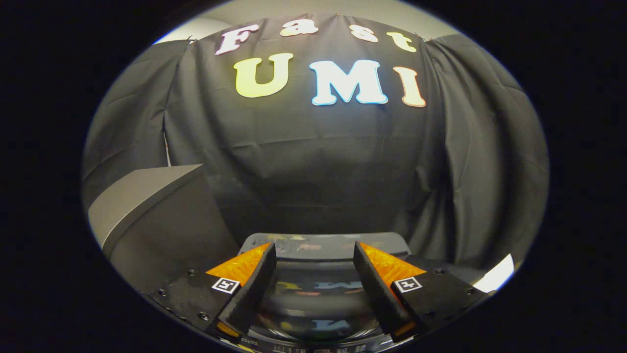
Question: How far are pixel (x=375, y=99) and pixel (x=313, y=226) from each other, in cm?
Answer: approximately 82.8 cm

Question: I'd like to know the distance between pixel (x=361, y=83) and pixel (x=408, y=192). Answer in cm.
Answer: approximately 72.7 cm

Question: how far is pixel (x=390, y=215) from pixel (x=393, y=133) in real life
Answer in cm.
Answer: approximately 53.7 cm

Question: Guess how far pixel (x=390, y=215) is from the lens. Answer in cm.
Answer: approximately 86.9 cm

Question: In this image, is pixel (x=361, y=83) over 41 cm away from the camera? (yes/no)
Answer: yes

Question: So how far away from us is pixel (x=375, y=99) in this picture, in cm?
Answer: approximately 62.5 cm

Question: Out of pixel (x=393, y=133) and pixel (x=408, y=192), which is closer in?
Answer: pixel (x=393, y=133)

